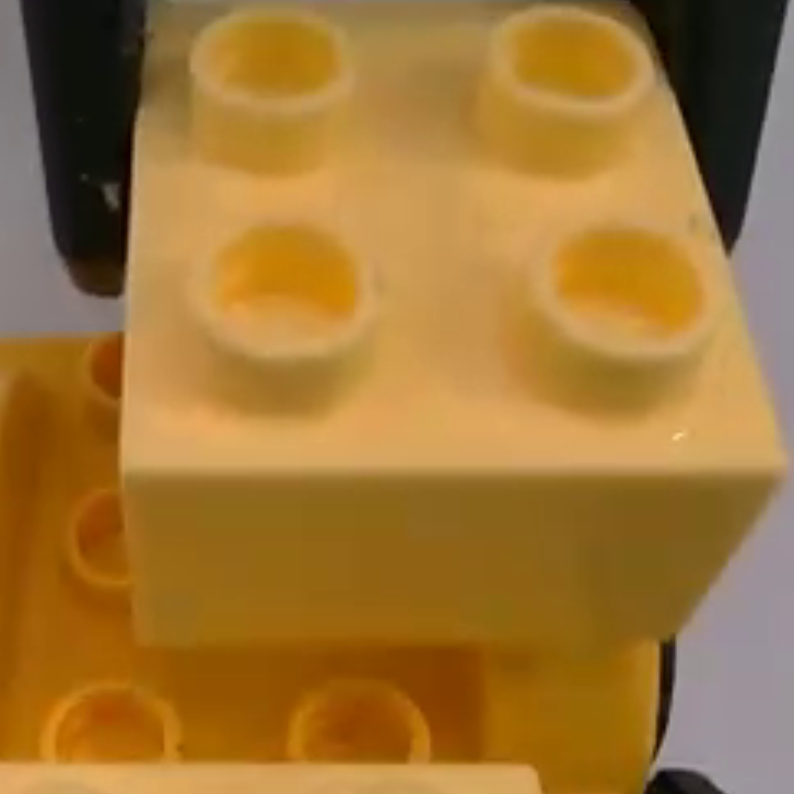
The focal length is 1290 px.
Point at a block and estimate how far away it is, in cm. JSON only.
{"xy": [447, 401], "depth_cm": 6.3}
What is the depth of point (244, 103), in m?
0.070
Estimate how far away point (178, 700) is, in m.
0.087
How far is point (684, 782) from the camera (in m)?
0.087
